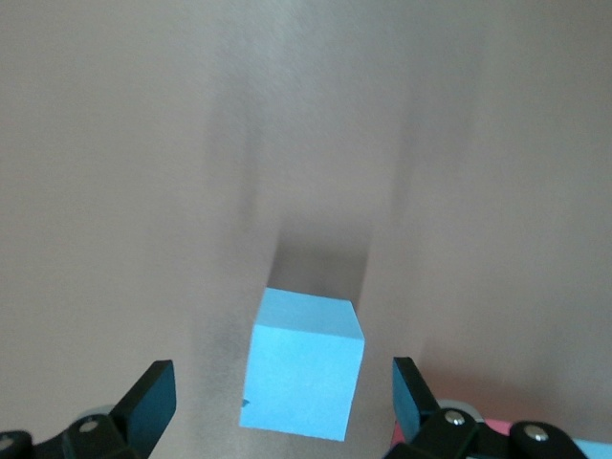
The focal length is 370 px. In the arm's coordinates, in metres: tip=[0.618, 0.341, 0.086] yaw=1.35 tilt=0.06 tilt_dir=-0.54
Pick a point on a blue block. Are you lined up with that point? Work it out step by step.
Blue block: at (307, 339)
Going straight down, the gripper lands at: (288, 334)
Offset right in the picture ~ 0.011 m
Offset up in the picture ~ -0.004 m
Picture right, in the arm's axes = (cos(yaw), sin(yaw)) = (cos(1.35), sin(1.35)) = (0.219, 0.976)
Picture up, in the arm's axes = (-sin(yaw), cos(yaw)) = (-0.976, 0.219)
Move = offset right * picture right + offset up * picture up = 0.011 * (0.219, 0.976) + (-0.004) * (-0.976, 0.219) = (0.006, 0.010) m
Goal = tip + move = (0.618, 0.341) + (0.006, 0.010) = (0.624, 0.351) m
Distance to move = sqrt(0.006**2 + 0.010**2) = 0.012 m
Lined up (within 0.02 m)? 0.012 < 0.02, so yes
